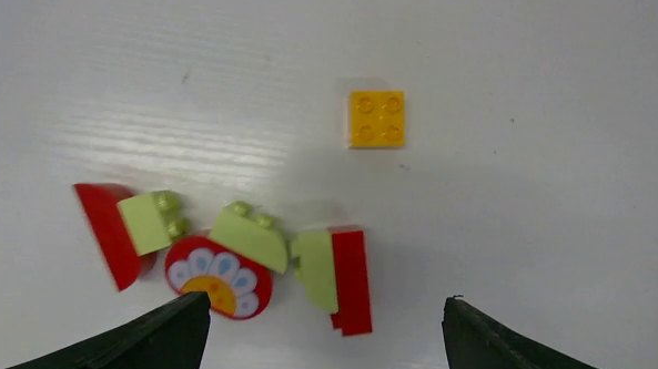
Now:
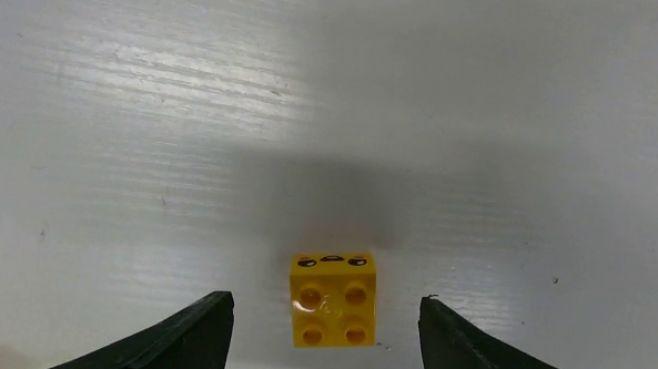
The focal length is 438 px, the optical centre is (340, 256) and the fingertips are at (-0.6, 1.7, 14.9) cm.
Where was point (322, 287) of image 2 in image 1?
[371, 98]
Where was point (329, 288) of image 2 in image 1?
[376, 99]
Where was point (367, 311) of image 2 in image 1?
[399, 119]
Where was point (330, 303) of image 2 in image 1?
[376, 110]
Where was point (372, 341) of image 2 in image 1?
[402, 144]
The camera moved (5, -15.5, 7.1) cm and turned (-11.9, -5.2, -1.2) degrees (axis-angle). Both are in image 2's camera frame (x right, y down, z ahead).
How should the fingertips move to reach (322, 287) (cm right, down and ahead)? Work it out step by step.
In image 1: (371, 98)
Lens distortion: small
Corrected for the turn = (371, 98) rotated by (11.9, 5.2, 1.2) degrees = (422, -16)
Disparity in y = -16 − 287 = -303 px
Pixels from centre = -16 − 256 = -272 px
Depth = (focal length × move down − pixels from centre × move ahead) / disparity = (438 × (-15.5) − (-272) × 7.1) / (-303) = (-6789 − (-1931.2)) / (-303) = -4857.8 / (-303) = 16.0 cm
Right of the camera = (x − centre x) × depth / focal length = (322 − 340) × 16.0 / 438 = -0.7 cm
Down from the camera = (y − centre y) × depth / focal length = (287 − 256) × 16.0 / 438 = 1.1 cm
From the fingertips = (right, down, depth) − fingertips = (-0.7, 1.1, 16.0) − (-0.6, 1.7, 14.9) = (-0.1, -0.6, 1.1) cm
Between the fingers? maybe
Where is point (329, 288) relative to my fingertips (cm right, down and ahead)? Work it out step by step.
In image 1: (376, 99)
Lens distortion: small
Corrected for the turn = (376, 99) rotated by (11.9, 5.2, 1.2) degrees = (427, -15)
Disparity in y = -15 − 288 = -303 px
Pixels from centre = -15 − 256 = -271 px
Depth = (focal length × move down − pixels from centre × move ahead) / disparity = (438 × (-15.5) − (-271) × 7.1) / (-303) = (-6789 − (-1924.1)) / (-303) = -4864.9 / (-303) = 16.1 cm
Right of the camera = (x − centre x) × depth / focal length = (329 − 340) × 16.1 / 438 = -0.4 cm
Down from the camera = (y − centre y) × depth / focal length = (288 − 256) × 16.1 / 438 = 1.2 cm
From the fingertips = (right, down, depth) − fingertips = (-0.4, 1.2, 16.1) − (-0.6, 1.7, 14.9) = (0.2, -0.5, 1.2) cm
Between the fingers? maybe
